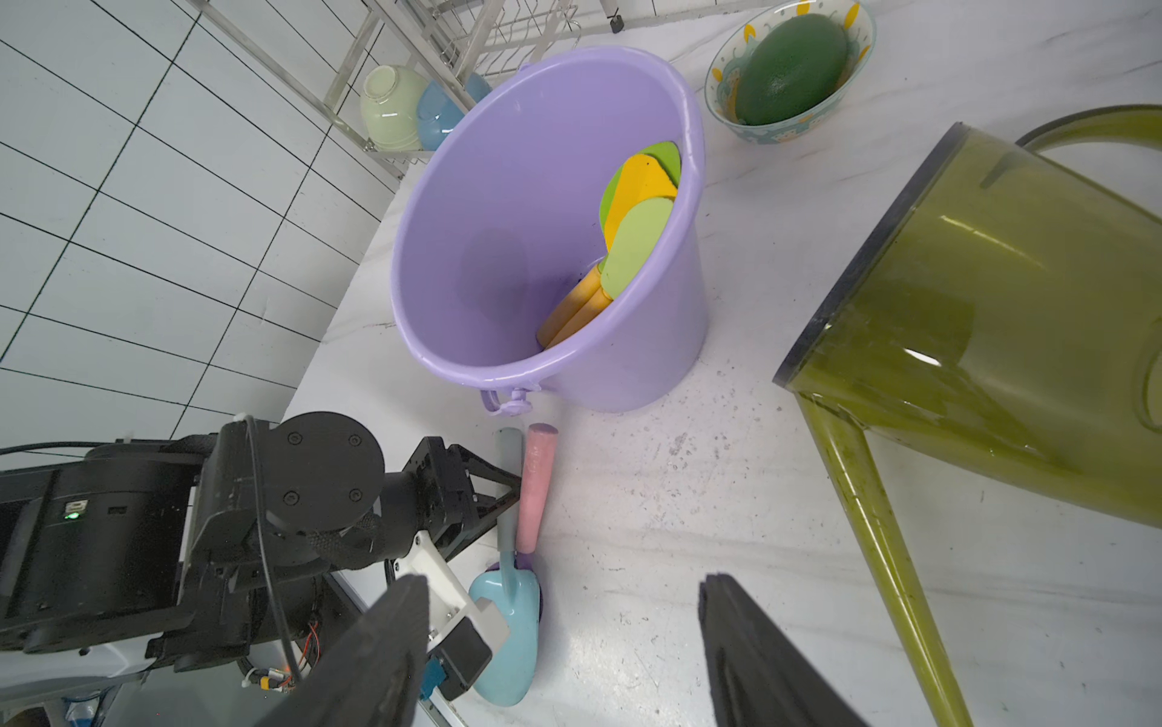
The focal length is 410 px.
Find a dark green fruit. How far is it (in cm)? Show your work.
Position in the image: (788, 79)
Opposite edges: (770, 33), (808, 108)
Size in the image = sqrt((808 - 770)**2 + (108 - 33)**2) = 84 px
Physical size ~ 6.6 cm
Depth = focal length * physical size / size in the image = 410 * 6.6 / 84 = 32.2 cm
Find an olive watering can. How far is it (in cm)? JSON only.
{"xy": [978, 344], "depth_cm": 18.8}
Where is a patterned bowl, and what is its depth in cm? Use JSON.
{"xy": [724, 89], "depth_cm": 35.9}
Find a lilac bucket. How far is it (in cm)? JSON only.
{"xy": [498, 240], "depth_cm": 34.9}
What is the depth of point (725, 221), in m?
0.371
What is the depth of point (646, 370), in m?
0.271
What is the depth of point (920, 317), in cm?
19.7
